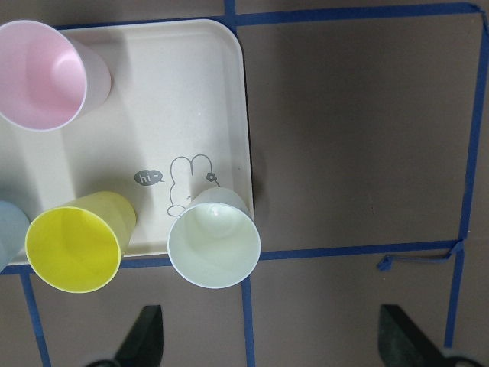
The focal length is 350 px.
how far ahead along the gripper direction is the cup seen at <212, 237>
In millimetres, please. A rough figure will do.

215 millimetres

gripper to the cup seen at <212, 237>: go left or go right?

Left

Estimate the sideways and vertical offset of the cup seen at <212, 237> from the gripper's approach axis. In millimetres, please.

Left: 50 millimetres / down: 23 millimetres

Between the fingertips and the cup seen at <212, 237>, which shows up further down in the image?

The fingertips

